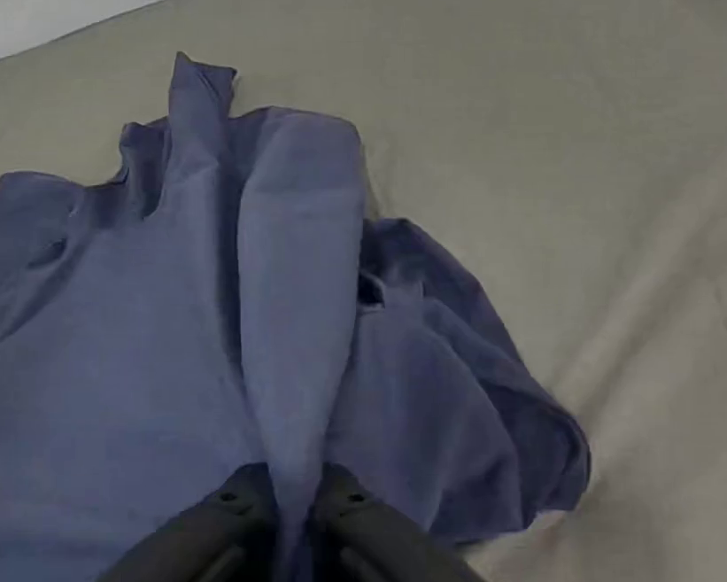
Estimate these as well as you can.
What is the true 3D distance from pixel (148, 22) to the bed at (643, 140)? about 0.794m
Depth to the bed at (643, 140), please. about 0.292m
I'm checking: pixel (468, 492) further than 0.3m from the camera? nope
